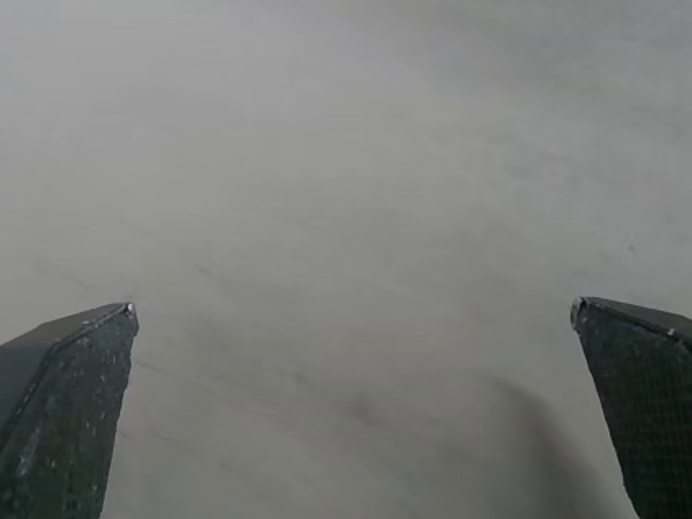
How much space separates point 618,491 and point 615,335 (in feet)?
0.083

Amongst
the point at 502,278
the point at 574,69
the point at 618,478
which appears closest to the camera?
the point at 618,478

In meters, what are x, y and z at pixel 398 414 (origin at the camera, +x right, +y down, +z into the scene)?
(0.009, 0.027, 0.111)

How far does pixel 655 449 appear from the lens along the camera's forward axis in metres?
0.081

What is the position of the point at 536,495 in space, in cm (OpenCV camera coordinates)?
(2.9, 3.6, 10.0)

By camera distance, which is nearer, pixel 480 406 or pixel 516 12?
pixel 480 406

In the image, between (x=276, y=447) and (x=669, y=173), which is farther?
(x=669, y=173)

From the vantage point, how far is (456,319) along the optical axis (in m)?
0.123

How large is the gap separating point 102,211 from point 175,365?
0.163 ft

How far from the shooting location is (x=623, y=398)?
0.091m

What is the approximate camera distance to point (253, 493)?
10.3 cm

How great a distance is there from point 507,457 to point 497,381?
0.014 m

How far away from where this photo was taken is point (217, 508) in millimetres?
102

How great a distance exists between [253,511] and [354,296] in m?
0.046

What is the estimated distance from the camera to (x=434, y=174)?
0.493 feet

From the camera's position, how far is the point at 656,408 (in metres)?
0.081

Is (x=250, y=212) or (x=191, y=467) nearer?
(x=191, y=467)

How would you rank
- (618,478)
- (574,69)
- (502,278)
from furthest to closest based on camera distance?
(574,69) → (502,278) → (618,478)

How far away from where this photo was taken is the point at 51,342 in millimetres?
74

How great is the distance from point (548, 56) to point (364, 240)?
0.081 metres

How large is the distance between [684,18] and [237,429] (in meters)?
0.166

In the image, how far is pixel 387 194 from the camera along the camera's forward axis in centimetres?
14.7

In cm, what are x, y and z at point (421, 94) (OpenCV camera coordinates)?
(1.9, -4.3, 17.0)
